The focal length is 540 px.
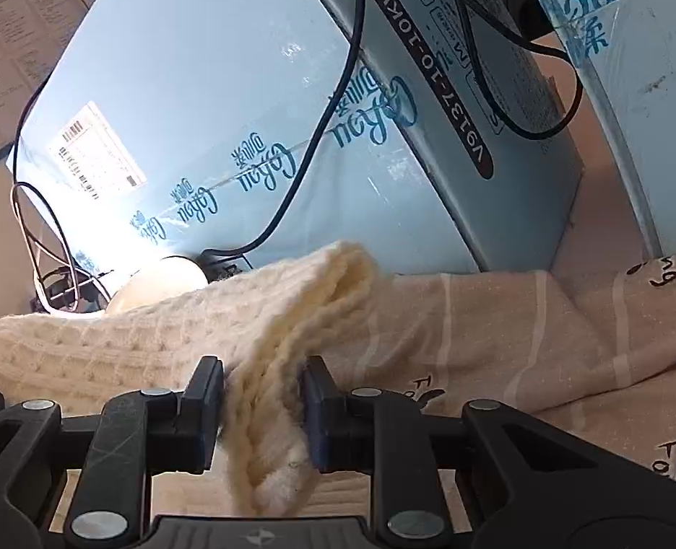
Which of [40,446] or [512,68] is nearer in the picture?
[40,446]

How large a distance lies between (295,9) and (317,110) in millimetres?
50

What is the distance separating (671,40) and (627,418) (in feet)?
0.43

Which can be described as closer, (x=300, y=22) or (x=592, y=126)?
(x=300, y=22)

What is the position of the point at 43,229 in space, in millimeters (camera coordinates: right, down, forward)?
(-307, -45, 505)

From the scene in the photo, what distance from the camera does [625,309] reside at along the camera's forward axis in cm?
19.7

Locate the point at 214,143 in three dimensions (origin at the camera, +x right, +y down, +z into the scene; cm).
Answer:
(-7.1, -7.6, 30.0)

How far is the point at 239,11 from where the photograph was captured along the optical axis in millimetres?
225

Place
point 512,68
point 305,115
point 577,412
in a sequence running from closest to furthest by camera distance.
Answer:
point 577,412 < point 305,115 < point 512,68

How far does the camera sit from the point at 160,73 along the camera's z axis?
284 millimetres

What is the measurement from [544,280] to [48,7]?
2401 mm

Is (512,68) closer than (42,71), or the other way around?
(512,68)

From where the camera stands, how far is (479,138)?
25.9cm

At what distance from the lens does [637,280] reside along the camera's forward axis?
0.655 ft

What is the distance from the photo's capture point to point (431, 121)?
232 mm

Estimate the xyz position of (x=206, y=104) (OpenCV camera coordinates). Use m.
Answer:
(-0.071, -0.094, 0.282)

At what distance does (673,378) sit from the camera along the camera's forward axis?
0.16 meters

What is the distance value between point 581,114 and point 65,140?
429 mm

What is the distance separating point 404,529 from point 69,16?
2492 mm

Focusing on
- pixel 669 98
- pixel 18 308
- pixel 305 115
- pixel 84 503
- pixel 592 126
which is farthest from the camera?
pixel 18 308

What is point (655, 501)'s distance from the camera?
60mm

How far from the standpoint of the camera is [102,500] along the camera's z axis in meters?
0.06

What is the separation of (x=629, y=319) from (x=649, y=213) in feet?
0.14
